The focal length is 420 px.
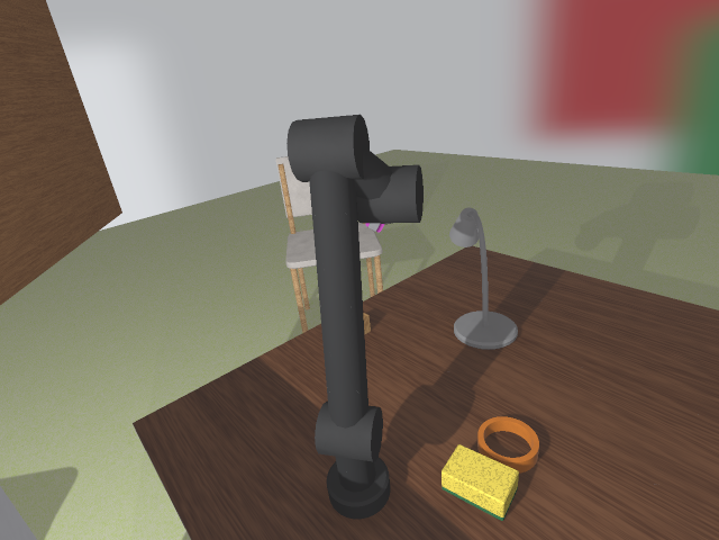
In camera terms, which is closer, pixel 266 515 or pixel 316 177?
pixel 316 177

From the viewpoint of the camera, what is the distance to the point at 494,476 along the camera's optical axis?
1.999ft

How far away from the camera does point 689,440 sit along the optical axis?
0.673 metres

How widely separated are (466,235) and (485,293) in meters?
0.173

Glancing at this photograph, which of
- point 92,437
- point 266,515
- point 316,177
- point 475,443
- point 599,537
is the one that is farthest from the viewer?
point 92,437

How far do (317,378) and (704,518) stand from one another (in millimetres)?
658

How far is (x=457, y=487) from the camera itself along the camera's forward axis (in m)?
0.617

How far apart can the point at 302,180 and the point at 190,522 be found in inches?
21.20

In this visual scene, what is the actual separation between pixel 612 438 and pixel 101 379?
2121 millimetres

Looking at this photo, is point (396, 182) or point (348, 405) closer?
point (396, 182)

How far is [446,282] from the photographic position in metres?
1.234

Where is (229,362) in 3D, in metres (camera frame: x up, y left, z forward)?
(-0.444, 0.621, 2.022)

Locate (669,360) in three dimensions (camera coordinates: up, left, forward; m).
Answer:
(-0.180, -0.617, 0.841)

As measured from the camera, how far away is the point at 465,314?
40.91 inches

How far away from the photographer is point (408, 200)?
0.514 metres

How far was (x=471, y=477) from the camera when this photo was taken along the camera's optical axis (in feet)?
2.007

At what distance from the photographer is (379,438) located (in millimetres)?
602
